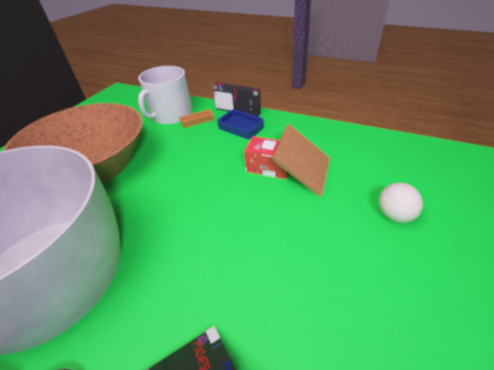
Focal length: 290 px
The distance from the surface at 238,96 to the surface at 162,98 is 15.8 centimetres.
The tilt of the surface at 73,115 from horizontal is 62 degrees.
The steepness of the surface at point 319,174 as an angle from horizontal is 38 degrees.
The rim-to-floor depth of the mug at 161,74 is 8.6 centimetres.
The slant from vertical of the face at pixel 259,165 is 0 degrees.
